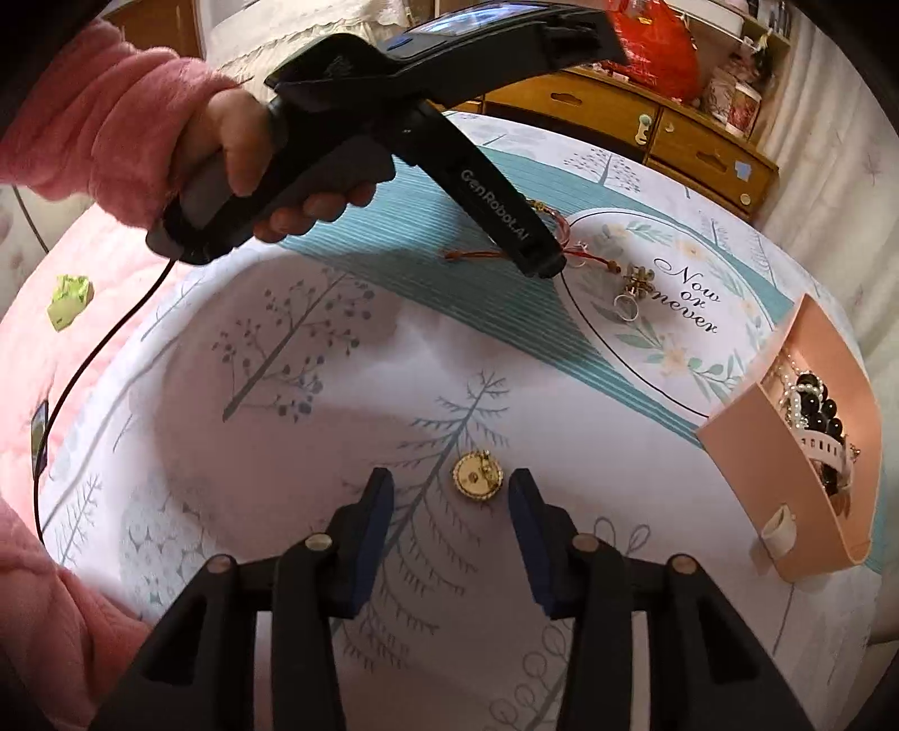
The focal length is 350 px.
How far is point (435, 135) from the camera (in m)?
0.093
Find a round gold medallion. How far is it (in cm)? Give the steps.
Position in the image: (476, 473)
Edges: (461, 457), (495, 494)
Size in pixels = sqrt((495 - 461)^2 + (494 - 457)^2) = 50 px
Physical size ≈ 2.0 cm
Depth = focal length * physical size / size in pixels = 350 * 2.0 / 50 = 14.0 cm
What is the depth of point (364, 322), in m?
0.168
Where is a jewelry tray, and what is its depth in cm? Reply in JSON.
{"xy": [744, 437], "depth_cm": 10.9}
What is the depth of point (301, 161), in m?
0.109
